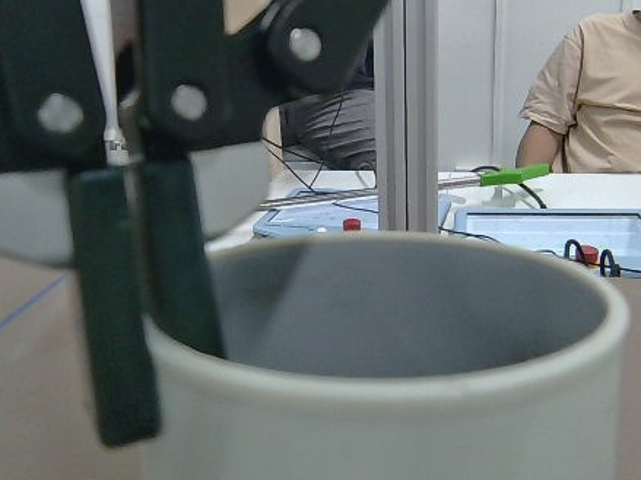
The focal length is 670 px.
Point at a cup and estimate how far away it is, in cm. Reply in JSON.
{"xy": [409, 382], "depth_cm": 9.4}
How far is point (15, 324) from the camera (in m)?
0.687
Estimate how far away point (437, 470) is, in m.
0.094
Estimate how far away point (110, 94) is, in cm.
10.4
